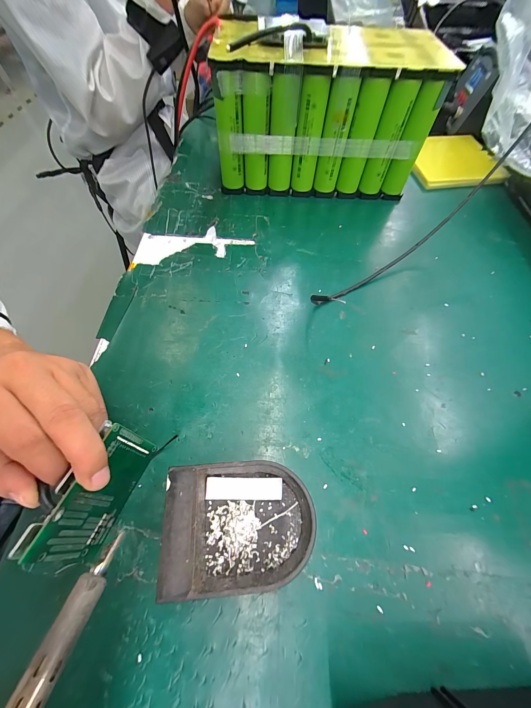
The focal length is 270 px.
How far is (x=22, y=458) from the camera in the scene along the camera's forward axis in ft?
0.496

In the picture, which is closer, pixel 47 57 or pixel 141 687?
pixel 141 687

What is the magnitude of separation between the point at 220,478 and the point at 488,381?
0.889 ft

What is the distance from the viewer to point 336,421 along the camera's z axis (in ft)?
0.807

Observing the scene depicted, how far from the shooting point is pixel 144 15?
44.0 centimetres

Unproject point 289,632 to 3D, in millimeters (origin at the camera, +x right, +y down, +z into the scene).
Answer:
(16, 180, 177)

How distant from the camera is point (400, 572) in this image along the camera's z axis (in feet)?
0.631

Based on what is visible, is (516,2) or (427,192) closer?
(516,2)

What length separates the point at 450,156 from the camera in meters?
0.497

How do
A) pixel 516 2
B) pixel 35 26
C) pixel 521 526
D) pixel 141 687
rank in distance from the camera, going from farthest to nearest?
pixel 35 26 > pixel 516 2 > pixel 521 526 > pixel 141 687

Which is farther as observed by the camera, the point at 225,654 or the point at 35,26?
the point at 35,26

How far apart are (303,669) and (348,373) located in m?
0.212

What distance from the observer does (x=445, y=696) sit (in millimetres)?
159

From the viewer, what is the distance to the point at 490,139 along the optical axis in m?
0.328

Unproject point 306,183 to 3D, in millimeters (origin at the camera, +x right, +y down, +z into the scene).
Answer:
(60, -252, 403)

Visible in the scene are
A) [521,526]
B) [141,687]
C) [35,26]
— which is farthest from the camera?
[35,26]

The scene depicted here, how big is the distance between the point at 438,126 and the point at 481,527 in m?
0.670

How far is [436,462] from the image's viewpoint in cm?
23.0

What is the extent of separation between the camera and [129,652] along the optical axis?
169 millimetres

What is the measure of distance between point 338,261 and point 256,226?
124 mm

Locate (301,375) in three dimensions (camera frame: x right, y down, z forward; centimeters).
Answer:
(3.5, 2.1, 26.6)

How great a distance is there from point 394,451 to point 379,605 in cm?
10.5

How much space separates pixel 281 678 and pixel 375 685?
0.186 feet
